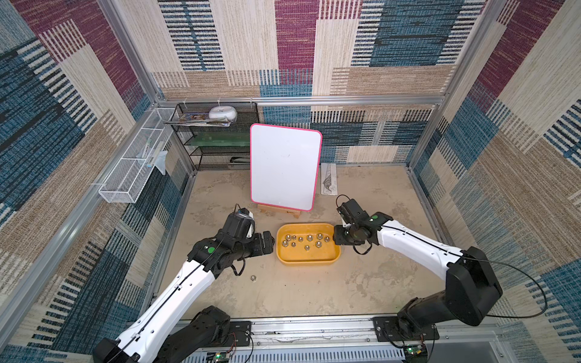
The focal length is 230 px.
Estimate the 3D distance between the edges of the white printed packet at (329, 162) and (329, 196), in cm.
20.9
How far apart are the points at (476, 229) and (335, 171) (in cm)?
62.5
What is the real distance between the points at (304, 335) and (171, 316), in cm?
49.8
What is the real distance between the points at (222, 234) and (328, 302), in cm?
48.4
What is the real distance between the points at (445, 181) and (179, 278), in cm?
106.5
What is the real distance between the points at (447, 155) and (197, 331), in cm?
111.0
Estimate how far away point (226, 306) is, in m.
0.810
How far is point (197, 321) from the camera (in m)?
0.610
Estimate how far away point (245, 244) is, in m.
0.631
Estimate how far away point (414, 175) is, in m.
1.248
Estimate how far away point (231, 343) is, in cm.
72.7
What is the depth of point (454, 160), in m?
0.941
